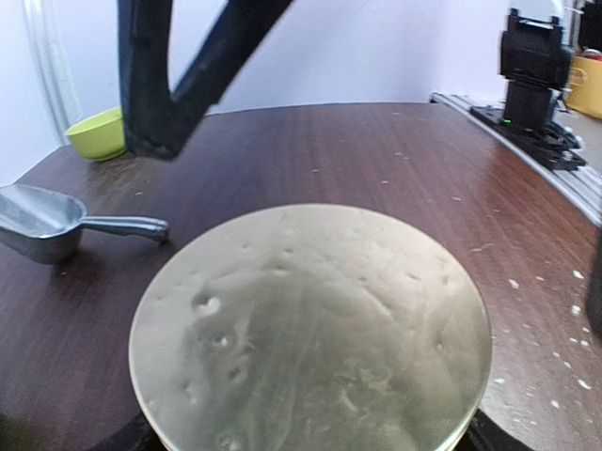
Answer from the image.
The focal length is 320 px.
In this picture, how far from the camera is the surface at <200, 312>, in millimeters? 67 mm
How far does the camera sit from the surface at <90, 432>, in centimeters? 9.4 cm
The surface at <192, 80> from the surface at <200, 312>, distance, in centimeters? 5.6 cm
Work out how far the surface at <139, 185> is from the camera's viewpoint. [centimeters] 27.3 cm
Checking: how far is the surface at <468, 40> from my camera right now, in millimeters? 441 mm
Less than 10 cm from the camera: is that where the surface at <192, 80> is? yes
